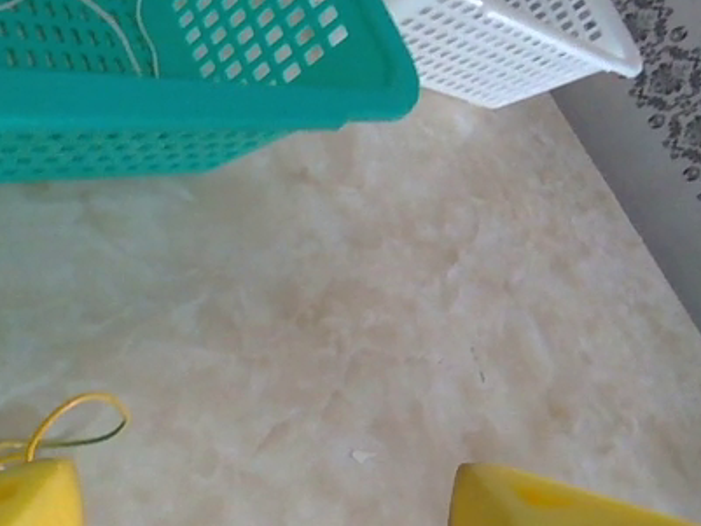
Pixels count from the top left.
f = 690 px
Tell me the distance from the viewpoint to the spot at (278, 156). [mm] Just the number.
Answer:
372
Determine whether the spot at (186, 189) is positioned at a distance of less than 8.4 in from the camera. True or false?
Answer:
False.
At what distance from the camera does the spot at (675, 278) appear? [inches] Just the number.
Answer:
28.2
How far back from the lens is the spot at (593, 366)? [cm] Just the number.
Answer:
49.3
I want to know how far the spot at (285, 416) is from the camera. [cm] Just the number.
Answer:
29.8
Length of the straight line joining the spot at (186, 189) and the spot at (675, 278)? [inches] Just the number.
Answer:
22.2
